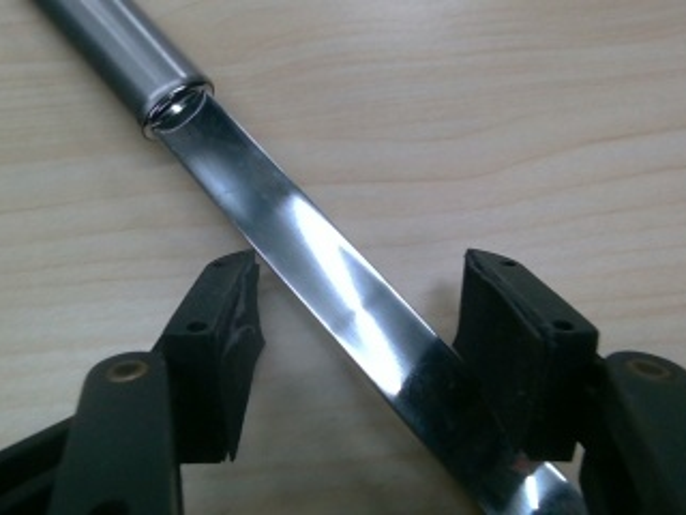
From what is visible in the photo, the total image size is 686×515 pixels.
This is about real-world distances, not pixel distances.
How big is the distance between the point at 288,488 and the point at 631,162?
0.12 metres

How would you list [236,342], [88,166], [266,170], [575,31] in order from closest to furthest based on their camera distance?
1. [236,342]
2. [266,170]
3. [88,166]
4. [575,31]

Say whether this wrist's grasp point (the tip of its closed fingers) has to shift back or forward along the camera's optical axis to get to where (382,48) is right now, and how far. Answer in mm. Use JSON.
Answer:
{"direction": "forward", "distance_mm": 22}

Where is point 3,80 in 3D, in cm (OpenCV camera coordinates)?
(-9.7, -5.1, 12.7)

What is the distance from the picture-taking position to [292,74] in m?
0.13

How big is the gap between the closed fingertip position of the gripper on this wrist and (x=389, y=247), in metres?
0.01

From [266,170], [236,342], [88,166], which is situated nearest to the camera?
[236,342]

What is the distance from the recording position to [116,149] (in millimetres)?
122

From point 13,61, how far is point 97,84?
0.03m

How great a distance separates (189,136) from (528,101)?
0.09 metres

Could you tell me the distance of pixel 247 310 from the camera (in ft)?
0.28

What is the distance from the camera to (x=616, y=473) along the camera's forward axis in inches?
2.40

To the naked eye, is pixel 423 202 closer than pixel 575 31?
Yes

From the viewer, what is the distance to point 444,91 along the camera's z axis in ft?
0.43

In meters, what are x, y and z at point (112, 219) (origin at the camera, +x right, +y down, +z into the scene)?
(-0.059, -0.010, 0.116)

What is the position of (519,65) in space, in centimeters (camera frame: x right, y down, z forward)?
(5.1, -5.5, 13.7)

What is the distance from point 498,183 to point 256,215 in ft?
0.22

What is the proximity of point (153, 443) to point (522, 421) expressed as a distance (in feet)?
0.17

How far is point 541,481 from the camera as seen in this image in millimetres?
83

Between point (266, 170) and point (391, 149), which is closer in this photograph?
point (266, 170)

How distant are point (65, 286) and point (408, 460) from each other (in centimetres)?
9.1

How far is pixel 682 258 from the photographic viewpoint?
4.76 inches

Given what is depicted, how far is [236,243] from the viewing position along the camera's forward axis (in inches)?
4.55

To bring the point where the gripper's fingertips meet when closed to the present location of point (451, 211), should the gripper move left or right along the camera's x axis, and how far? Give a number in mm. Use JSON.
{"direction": "right", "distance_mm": 25}

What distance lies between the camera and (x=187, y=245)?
11.5 centimetres

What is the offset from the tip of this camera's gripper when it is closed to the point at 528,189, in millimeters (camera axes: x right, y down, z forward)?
(45, -25, 10)

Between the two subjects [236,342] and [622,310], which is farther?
[622,310]
